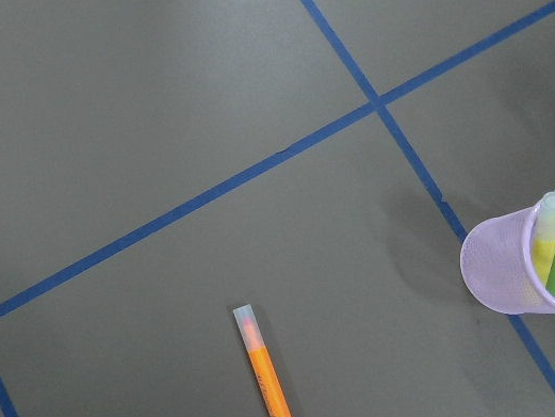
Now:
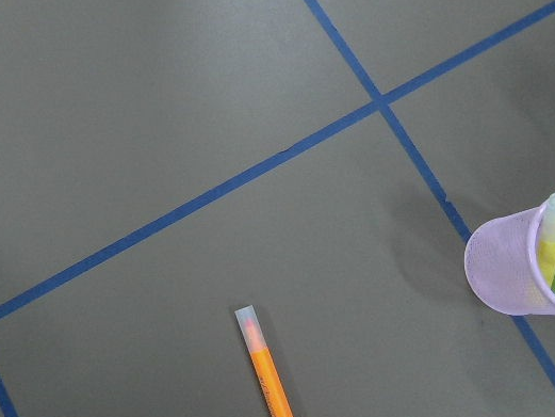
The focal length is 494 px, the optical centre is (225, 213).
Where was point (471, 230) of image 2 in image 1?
[467, 230]
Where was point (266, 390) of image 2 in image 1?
[264, 389]
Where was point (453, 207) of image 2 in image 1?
[449, 207]
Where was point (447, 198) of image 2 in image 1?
[444, 199]
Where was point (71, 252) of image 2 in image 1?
[71, 251]
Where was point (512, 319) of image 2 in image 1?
[509, 318]
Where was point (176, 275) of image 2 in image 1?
[174, 274]
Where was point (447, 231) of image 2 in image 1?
[444, 231]
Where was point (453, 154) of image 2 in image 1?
[449, 154]
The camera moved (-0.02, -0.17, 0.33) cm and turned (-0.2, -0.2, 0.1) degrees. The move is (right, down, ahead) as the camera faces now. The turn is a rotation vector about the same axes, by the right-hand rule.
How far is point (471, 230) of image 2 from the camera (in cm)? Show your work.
In image 1: (467, 230)
Lens distortion: small
Corrected for the turn = (467, 230) rotated by (0.2, 0.2, -0.1) degrees = (469, 228)
Disparity in x = 469 - 471 = -2 px, too small to triangulate
Depth by eye ≈ 42.2 cm
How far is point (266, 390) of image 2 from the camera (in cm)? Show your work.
In image 1: (264, 389)
Lens distortion: small
Corrected for the turn = (264, 389) rotated by (0.2, 0.2, -0.1) degrees = (266, 387)
Disparity in y = 387 - 390 = -3 px, too small to triangulate
Depth by eye ≈ 39.3 cm
